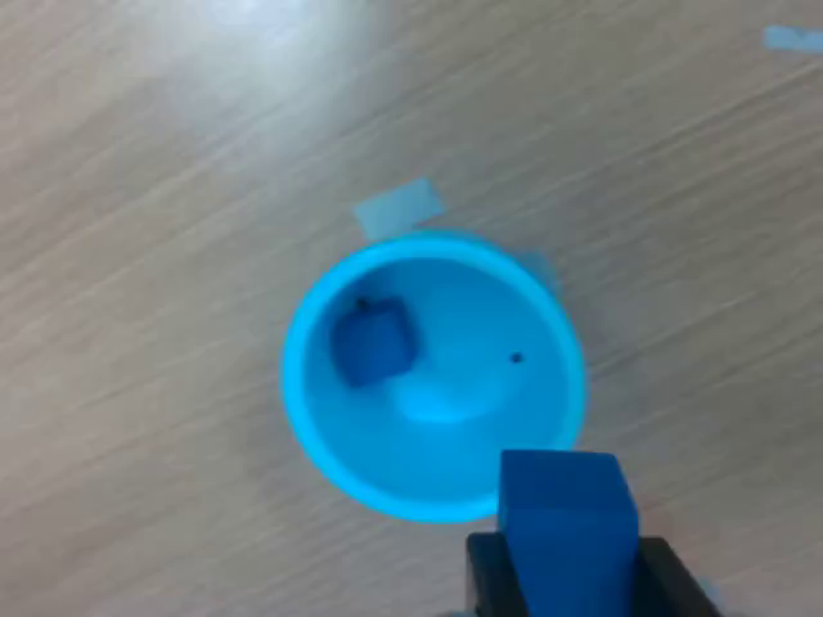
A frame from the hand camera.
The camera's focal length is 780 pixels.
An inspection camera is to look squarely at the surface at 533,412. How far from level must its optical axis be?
2°

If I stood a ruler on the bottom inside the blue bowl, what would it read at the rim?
7.0 centimeters

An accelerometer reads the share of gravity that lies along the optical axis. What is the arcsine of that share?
74°

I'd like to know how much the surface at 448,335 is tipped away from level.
1°

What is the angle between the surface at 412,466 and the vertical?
0°

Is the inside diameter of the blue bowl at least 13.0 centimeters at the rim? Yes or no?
No

